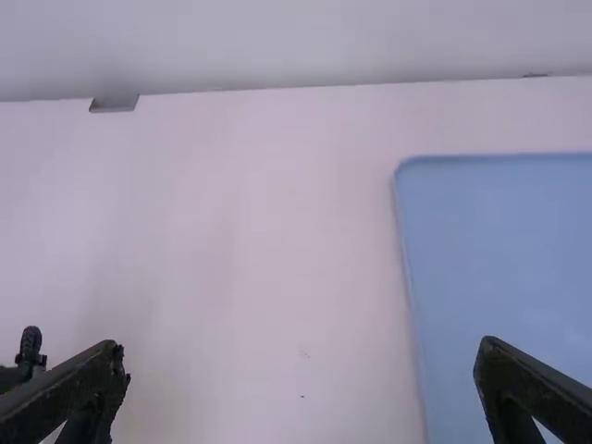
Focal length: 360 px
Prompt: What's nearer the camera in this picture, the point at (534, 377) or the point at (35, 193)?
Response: point at (534, 377)

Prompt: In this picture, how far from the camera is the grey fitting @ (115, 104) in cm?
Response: 50.0

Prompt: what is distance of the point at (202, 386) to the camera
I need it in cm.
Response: 30.0

